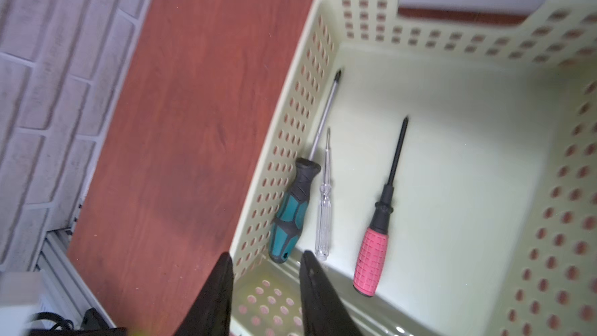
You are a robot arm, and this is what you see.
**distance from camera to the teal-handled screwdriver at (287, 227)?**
Approx. 23.5 centimeters.

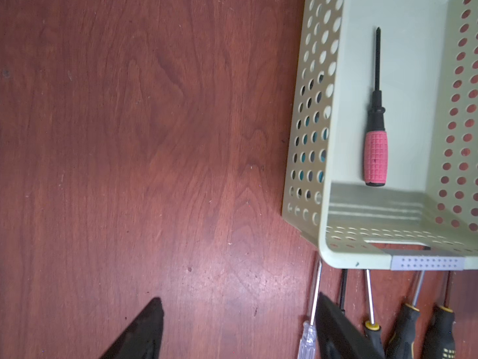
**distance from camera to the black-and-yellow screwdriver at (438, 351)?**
Approx. 27.4 centimeters.

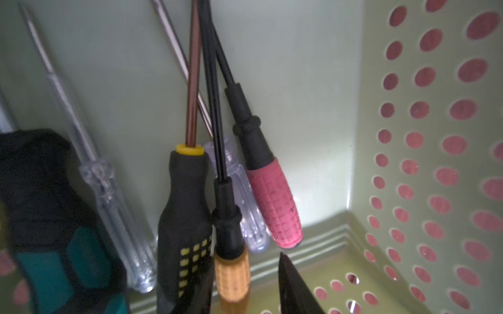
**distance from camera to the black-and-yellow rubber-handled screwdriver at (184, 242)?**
Approx. 8.3 centimeters.

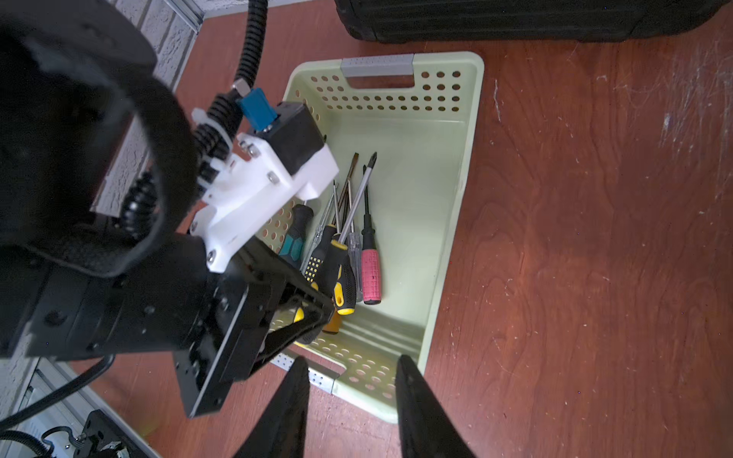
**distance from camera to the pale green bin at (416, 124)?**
Approx. 32.0 centimeters.

